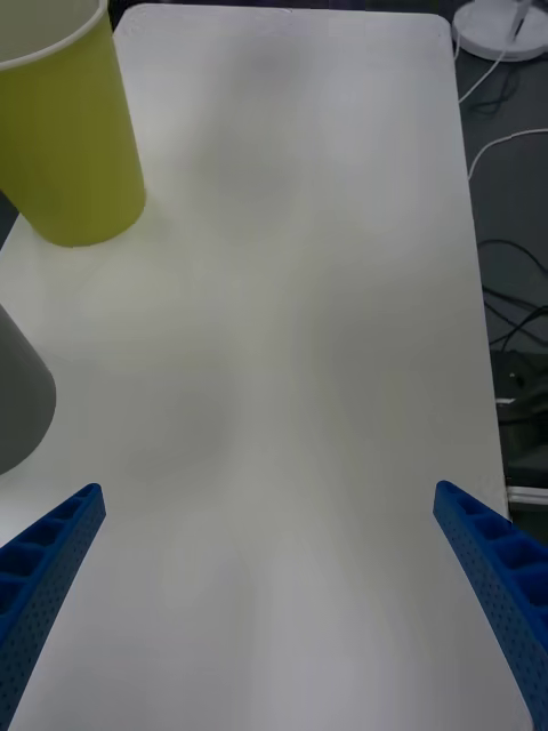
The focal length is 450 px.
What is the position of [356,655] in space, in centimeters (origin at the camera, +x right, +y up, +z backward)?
(6.9, -23.3, -36.1)

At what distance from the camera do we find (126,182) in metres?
0.54

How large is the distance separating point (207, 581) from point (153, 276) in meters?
0.35

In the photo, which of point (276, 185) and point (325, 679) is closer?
point (325, 679)

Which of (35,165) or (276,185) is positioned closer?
(35,165)

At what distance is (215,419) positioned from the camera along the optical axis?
0.46 m

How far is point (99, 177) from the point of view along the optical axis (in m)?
0.50

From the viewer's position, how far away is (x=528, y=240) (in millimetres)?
1530

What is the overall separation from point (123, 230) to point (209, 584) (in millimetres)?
437

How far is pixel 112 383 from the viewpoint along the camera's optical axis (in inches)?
18.90

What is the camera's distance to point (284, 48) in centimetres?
77.4

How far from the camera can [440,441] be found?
0.44 meters

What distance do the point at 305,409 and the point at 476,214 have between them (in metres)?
1.46

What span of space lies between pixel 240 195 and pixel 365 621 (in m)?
0.52

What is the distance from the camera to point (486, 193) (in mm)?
1641

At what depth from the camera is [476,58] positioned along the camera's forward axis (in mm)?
2039

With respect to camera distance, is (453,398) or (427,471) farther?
(453,398)

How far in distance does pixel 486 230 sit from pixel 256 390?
1.42 meters

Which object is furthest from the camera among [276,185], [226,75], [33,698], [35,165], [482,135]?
[482,135]

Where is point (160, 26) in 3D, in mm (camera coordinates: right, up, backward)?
(-206, 629, -818)

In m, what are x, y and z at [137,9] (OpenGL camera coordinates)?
(-0.257, 0.685, -0.849)

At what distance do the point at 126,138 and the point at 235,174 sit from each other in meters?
0.17

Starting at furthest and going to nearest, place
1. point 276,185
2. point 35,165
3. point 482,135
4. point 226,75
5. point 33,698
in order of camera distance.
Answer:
point 482,135 > point 226,75 > point 276,185 > point 35,165 > point 33,698
